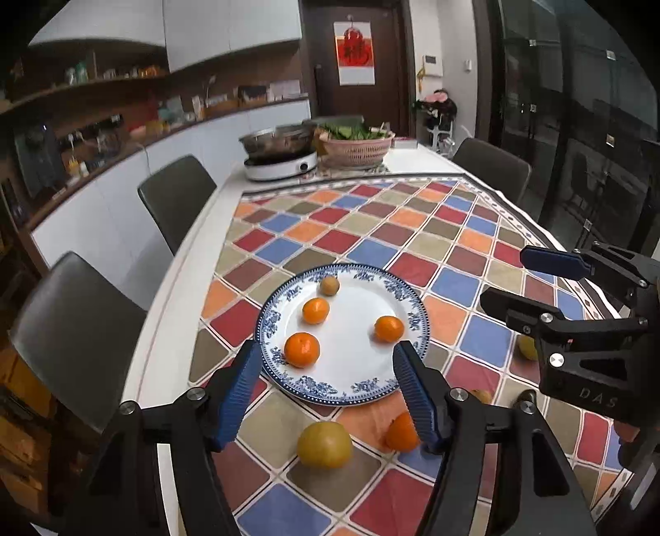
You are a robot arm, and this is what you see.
Q1. If I'm looking through this camera, how far away is the desk located at (174, 296)? Use cm.
A1. About 39.6 cm

Q2. How far back from the lens is the yellow fruit located at (325, 445)? Use cm.
A2. About 17.7 cm

Q3. If you measured straight from the loose orange located at (400, 432) to the checked cloth located at (370, 231) with a ruler, what would you get? Use cm.
A3. About 37.1 cm

Q4. For this image, determine the depth of the small brown fruit located at (330, 285). Use cm.
A4. About 35.0 cm

Q5. Find the depth of the spot at pixel (361, 220). Use cm.
A5. About 51.4 cm

Q6. Distance of the checked cloth located at (370, 231) from the lens? Use cm.
A6. About 47.9 cm

Q7. How far back from the lens is the spot at pixel (386, 359)? Use cm.
A7. About 27.7 cm

Q8. Say the depth of the plate located at (408, 296). Use cm.
A8. About 33.3 cm

